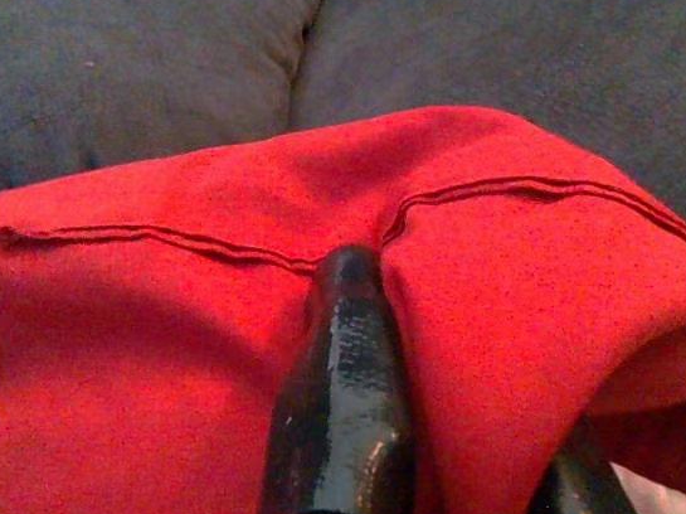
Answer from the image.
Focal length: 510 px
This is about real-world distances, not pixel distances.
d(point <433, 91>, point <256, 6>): 11.4 cm
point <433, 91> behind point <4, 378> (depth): 15.9 cm
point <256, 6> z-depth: 28.6 cm
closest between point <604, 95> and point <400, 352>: Point <400, 352>
